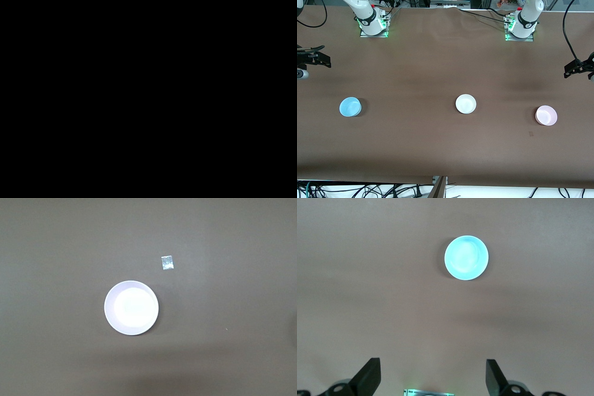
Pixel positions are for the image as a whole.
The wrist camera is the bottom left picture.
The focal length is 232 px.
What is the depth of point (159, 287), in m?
0.543
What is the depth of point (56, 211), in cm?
52.4
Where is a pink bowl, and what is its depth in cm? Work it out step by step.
Pixel: (131, 308)
Opposite edges: (104, 307), (159, 307)
Apparent span = 159 - 104 = 55 px
Real span ≈ 12.8 cm
Depth = focal length × real span / apparent span = 232 × 12.8 / 55 = 54.0 cm
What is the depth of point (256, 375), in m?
0.566
